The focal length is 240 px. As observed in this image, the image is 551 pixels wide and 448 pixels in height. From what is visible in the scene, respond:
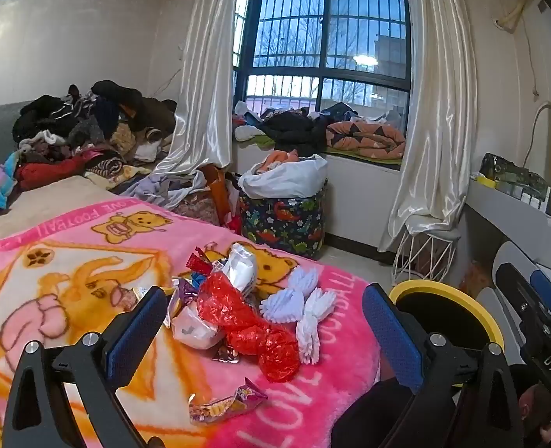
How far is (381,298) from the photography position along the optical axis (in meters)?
0.091

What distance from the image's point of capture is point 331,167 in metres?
1.564

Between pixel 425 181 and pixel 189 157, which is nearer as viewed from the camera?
pixel 425 181

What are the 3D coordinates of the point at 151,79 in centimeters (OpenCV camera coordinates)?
(-131.2, -157.3, 199.4)

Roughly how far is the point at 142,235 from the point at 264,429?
0.500 m

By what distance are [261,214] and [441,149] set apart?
1097mm

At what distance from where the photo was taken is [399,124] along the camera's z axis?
1.409 m

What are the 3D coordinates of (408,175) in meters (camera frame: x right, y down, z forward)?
(0.779, -0.279, 1.228)

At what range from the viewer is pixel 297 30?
77.82 inches

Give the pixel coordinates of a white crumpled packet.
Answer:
[196, 329]

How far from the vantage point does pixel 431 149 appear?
43.48 inches

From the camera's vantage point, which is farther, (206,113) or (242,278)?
(206,113)

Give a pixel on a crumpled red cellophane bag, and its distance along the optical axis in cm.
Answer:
(250, 323), 25.2 cm

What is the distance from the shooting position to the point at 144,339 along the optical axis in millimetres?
74

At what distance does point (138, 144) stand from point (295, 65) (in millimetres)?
1763

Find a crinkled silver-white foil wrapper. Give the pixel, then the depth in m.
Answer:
(241, 269), 0.330 m

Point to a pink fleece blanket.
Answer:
(67, 273)

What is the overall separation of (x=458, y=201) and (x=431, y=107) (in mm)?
536

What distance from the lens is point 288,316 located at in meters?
0.310

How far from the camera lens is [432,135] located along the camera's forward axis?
3.530 feet

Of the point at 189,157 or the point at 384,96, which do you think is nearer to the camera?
the point at 189,157
